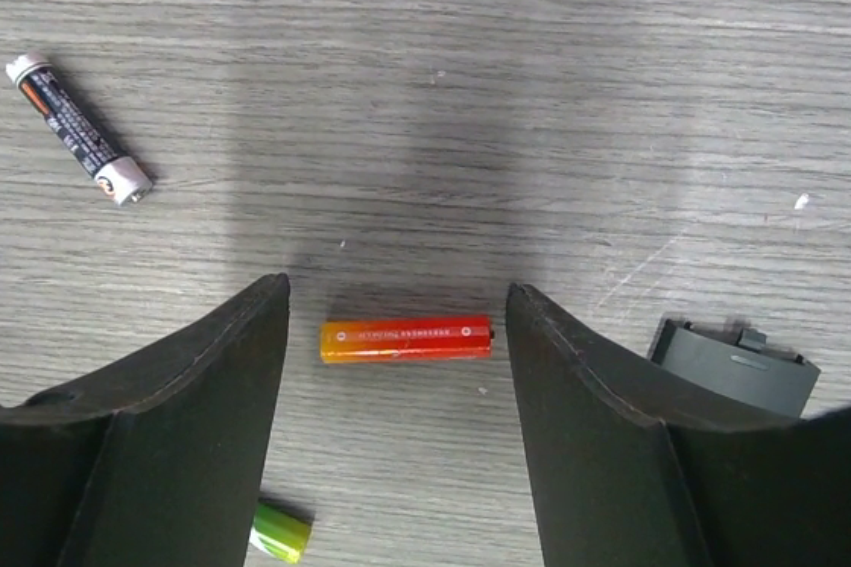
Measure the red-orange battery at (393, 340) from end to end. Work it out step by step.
True size ≈ 4.2 cm
Endpoints: (320, 344), (492, 336)
Size in the image = sqrt((492 - 320)^2 + (344 - 336)^2) = 172 px
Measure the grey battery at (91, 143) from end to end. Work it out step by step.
True size ≈ 4.3 cm
Endpoints: (17, 58), (138, 198)
Size in the image = sqrt((138 - 17)^2 + (198 - 58)^2) = 185 px
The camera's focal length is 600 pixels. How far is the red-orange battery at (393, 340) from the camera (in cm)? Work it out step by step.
Distance = focal length * true size / size in the image = 600 * 4.2 / 172 = 14.7 cm
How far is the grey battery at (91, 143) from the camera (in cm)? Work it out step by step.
Distance = focal length * true size / size in the image = 600 * 4.3 / 185 = 13.9 cm
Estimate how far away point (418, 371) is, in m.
0.16
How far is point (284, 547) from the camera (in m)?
0.16
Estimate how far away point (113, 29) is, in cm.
14.7
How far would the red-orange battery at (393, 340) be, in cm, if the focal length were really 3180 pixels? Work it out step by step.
Distance = focal length * true size / size in the image = 3180 * 4.2 / 172 = 77.7 cm
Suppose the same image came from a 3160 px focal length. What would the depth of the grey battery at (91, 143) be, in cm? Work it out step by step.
Distance = focal length * true size / size in the image = 3160 * 4.3 / 185 = 73.4 cm
